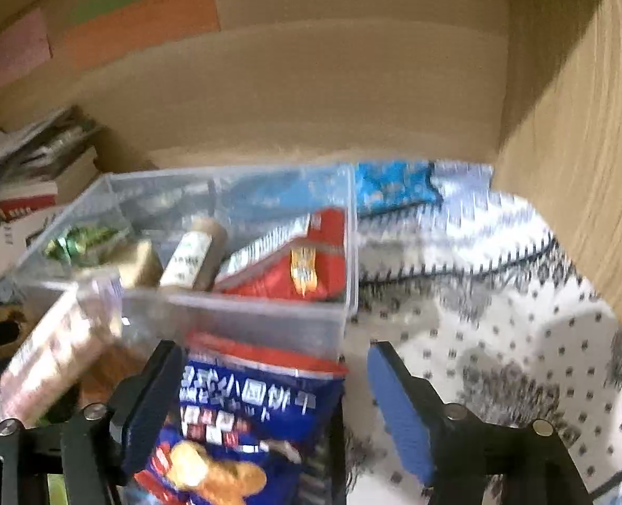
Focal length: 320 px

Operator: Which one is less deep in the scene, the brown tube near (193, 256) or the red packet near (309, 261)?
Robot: red packet
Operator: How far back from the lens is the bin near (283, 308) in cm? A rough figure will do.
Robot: 15
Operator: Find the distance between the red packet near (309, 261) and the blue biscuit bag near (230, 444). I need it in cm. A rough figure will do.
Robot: 10
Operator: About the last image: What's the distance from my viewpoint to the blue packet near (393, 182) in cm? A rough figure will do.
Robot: 36
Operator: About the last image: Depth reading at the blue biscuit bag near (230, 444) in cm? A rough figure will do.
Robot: 12
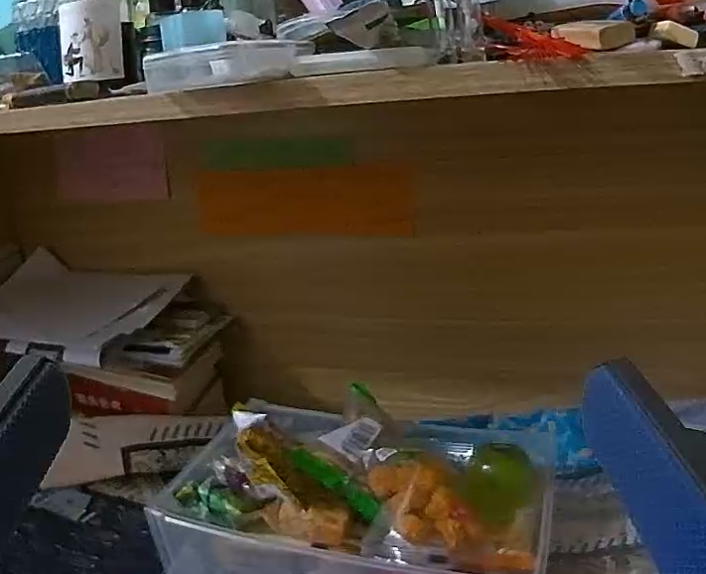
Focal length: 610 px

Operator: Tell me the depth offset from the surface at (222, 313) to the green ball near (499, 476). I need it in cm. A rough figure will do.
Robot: -22
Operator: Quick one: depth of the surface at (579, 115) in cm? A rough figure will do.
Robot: 45
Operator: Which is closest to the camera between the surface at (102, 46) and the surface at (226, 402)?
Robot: surface at (102, 46)
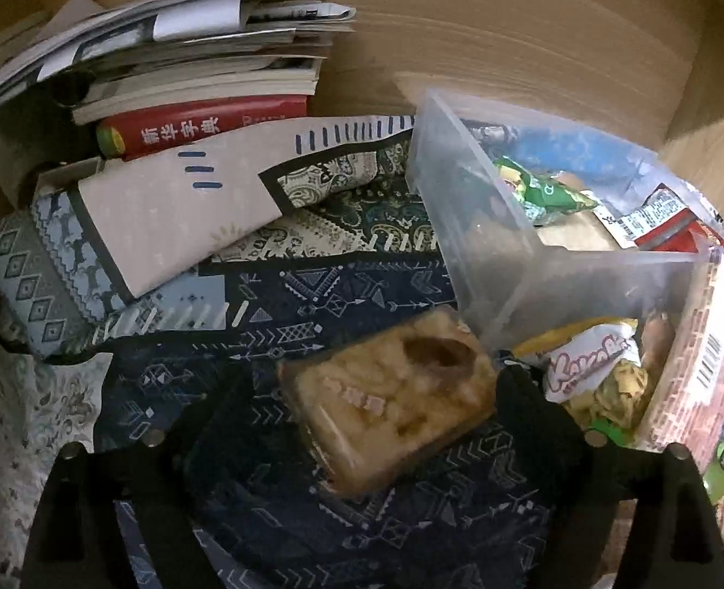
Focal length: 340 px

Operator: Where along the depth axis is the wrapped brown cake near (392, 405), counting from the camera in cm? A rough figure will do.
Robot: 10
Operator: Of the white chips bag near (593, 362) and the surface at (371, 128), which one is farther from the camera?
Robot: surface at (371, 128)
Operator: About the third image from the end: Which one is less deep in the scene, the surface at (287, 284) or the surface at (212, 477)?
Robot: surface at (212, 477)
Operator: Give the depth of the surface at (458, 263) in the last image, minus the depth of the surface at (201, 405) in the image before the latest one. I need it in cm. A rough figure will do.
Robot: -41
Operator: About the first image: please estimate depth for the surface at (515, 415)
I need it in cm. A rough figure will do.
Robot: 15
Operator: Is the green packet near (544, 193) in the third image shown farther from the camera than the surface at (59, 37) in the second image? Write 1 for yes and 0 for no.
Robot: 0
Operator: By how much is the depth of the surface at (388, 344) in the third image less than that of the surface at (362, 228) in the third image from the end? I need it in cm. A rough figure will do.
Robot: 21
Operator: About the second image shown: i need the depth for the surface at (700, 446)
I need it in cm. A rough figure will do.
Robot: 8
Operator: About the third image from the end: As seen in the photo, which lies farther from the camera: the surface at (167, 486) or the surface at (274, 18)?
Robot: surface at (274, 18)
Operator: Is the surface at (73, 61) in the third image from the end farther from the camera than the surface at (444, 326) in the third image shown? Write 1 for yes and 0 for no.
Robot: 1
